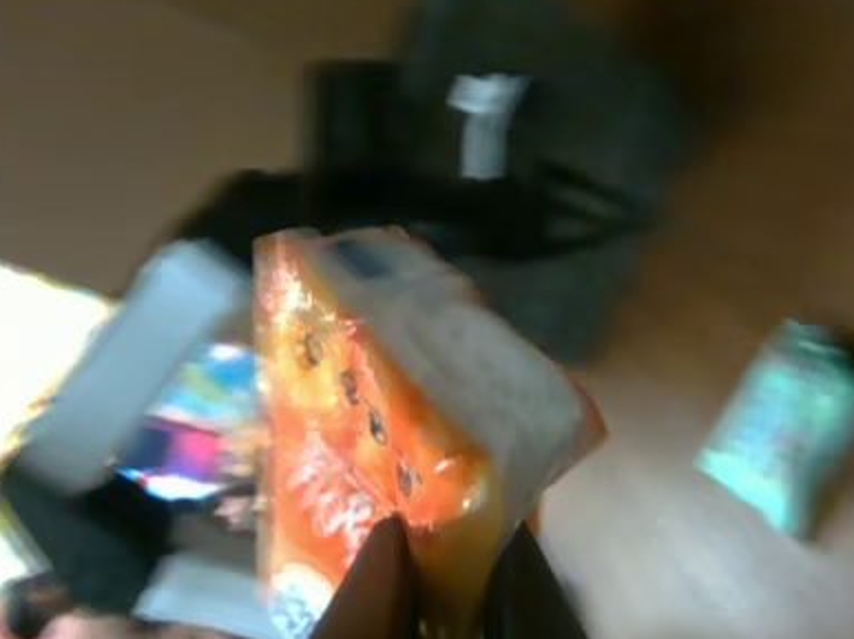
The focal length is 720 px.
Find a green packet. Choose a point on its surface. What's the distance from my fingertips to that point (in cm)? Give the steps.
Where the fingertips would meet: pixel (436, 559), depth ≈ 9.5 cm
Green packet: pixel (777, 452), depth ≈ 44.6 cm
Forward = object depth - fingertip depth = 44.6 - 9.5 = 35.1 cm
Right of the fingertips ≈ 21.2 cm
Down from the fingertips ≈ 6.3 cm
Total distance = sqrt(forward^2 + right^2 + down^2) = sqrt(35.1^2 + 21.2^2 + 6.3^2) = 41.5 cm
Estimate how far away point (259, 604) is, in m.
0.506
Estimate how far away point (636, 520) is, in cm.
59.7
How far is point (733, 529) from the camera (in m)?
0.497
